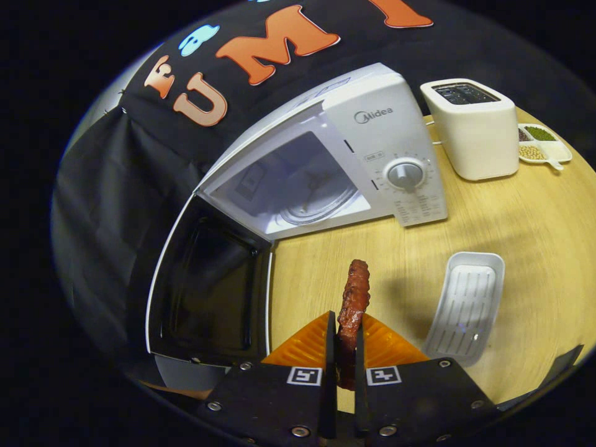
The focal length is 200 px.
Euclidean the white toaster at 477,130–the white ribbed tray at 467,304 (cm): 26.8
nearer item, point 214,293 vs the white ribbed tray at 467,304: white ribbed tray at 467,304
point 415,192 depth (from camera) (cm): 21.5
